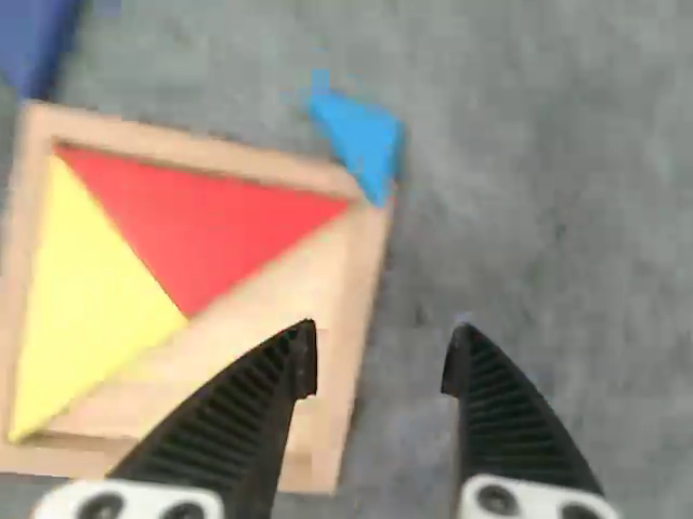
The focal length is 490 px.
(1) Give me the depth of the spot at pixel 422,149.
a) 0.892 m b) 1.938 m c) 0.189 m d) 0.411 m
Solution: c)
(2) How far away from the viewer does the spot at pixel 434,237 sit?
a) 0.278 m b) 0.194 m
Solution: b)
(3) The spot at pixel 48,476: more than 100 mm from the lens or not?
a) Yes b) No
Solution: a)
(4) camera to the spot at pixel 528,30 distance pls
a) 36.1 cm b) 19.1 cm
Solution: b)
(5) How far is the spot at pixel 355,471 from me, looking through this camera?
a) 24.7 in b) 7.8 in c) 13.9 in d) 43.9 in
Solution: b)
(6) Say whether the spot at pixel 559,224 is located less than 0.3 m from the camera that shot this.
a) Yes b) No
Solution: a)
